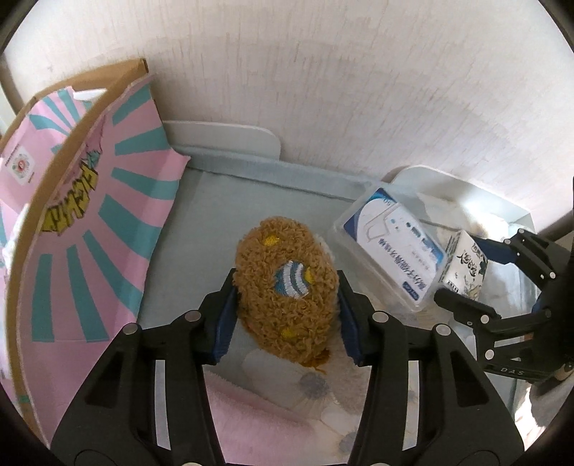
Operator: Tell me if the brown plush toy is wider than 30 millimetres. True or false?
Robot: true
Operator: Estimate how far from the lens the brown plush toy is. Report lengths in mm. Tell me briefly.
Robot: It's 94 millimetres away.
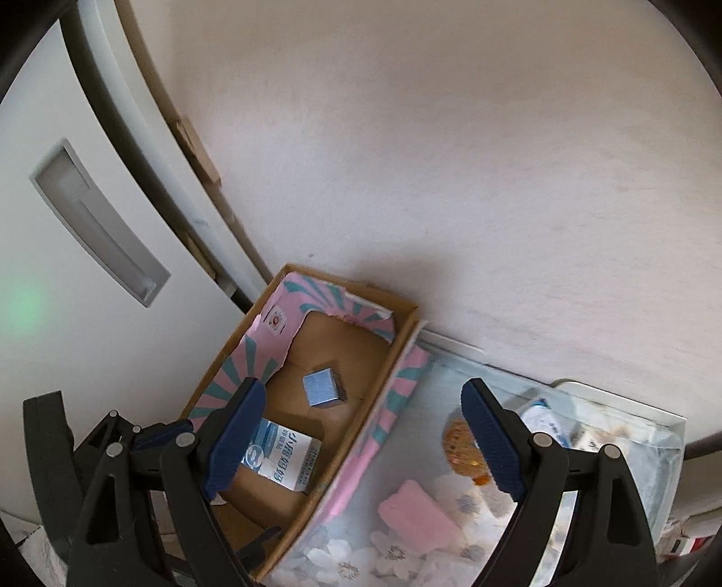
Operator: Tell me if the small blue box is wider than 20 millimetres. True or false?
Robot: true
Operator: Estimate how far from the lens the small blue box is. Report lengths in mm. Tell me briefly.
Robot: It's 298 millimetres away.
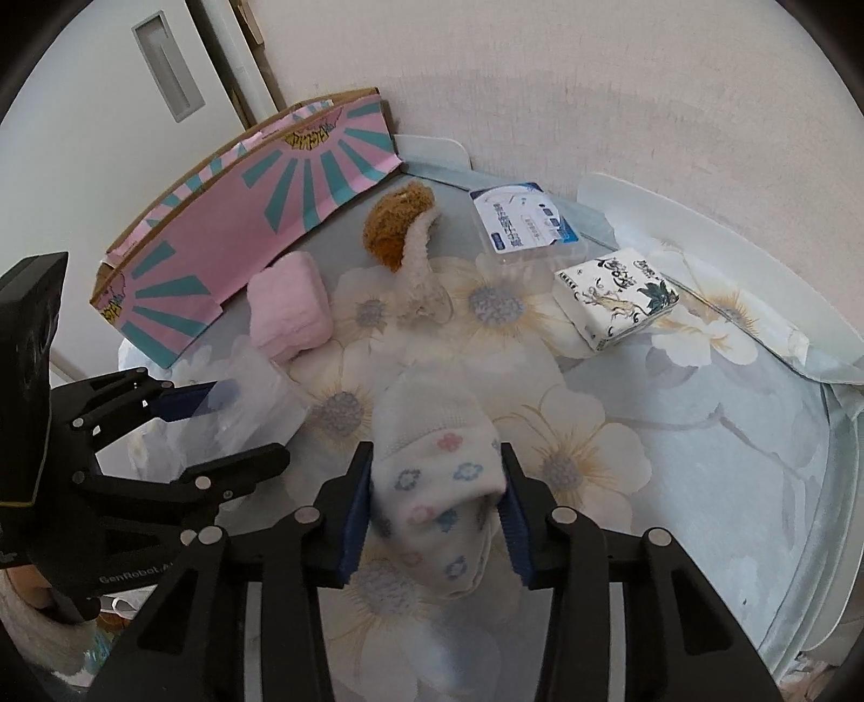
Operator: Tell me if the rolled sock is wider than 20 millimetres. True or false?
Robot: true
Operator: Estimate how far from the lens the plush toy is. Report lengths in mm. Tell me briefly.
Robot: It's 173 millimetres away.
